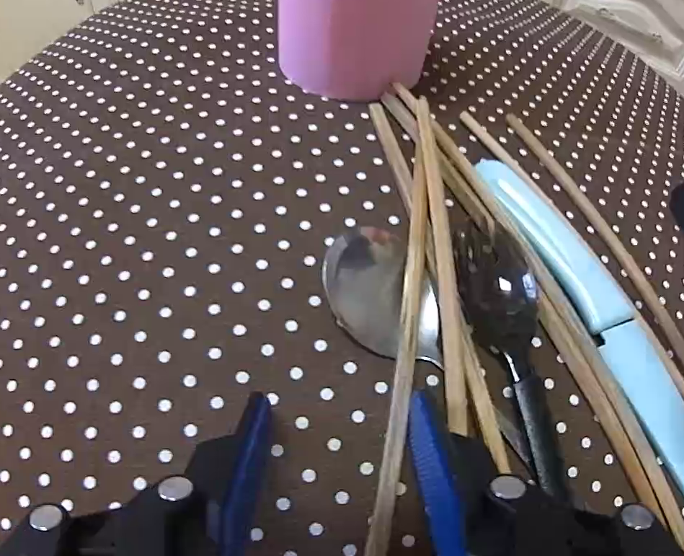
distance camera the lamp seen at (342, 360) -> This image doesn't seem to have a lamp in it.
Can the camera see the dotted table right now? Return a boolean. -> True
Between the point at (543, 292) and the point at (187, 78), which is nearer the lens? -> The point at (543, 292)
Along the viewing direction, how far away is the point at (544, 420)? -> Approx. 13.4 cm
